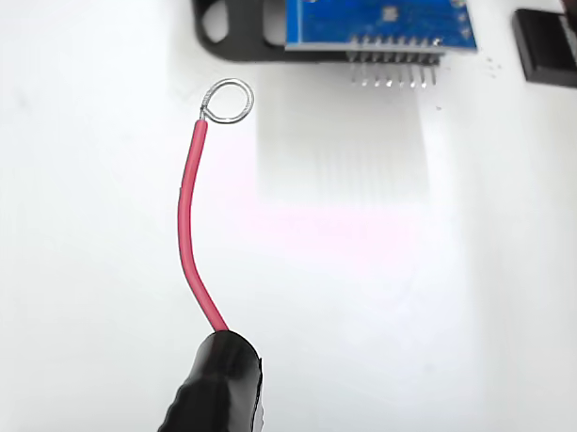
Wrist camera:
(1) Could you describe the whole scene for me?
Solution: A red wire with a looped metal end sticks out of a black holder at the bottom and reaches over a plain white surface. At the top there is part of a blue circuit board with metal pins, next to a black piece with openings in it. Another dark object sits at the upper right edge.
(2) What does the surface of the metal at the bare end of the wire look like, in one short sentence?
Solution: It is shiny and silvery, with the metal bent round into a loop.
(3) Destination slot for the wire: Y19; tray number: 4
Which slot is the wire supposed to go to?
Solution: Slot Y19
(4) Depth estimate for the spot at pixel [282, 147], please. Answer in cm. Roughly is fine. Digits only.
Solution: 34
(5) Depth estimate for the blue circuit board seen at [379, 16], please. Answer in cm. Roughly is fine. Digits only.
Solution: 28
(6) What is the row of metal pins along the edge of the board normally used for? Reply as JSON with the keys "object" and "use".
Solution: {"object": "row of metal pins", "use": "making electrical connections to other parts"}
